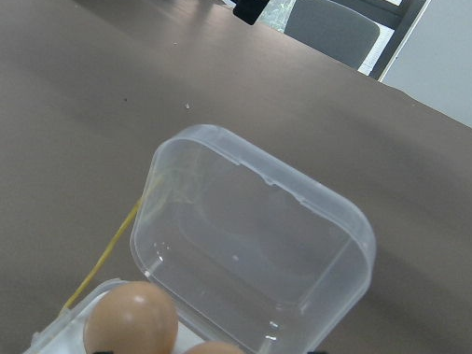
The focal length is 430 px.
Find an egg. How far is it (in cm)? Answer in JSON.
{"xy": [134, 320], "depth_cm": 18.5}
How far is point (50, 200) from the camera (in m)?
0.32
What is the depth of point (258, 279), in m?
0.23
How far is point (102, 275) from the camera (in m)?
0.28
